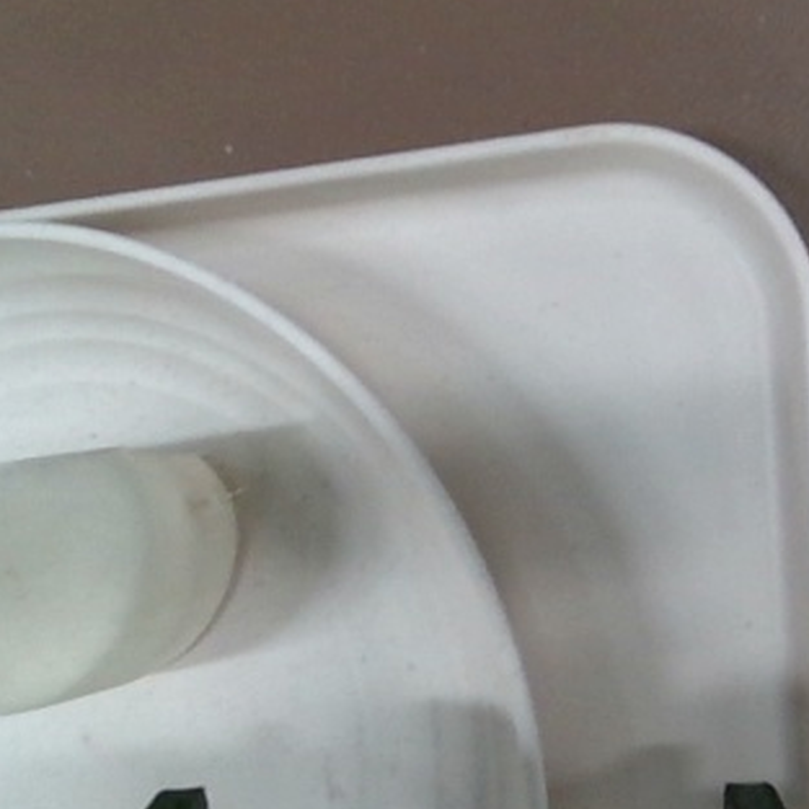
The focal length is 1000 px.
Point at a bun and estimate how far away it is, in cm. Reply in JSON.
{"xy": [37, 580], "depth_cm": 15.3}
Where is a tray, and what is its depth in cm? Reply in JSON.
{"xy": [673, 383], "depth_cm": 17.1}
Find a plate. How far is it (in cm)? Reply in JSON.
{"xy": [332, 691], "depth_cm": 18.9}
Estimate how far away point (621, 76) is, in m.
0.17
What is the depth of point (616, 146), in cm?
16.8
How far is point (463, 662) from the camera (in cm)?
18.3
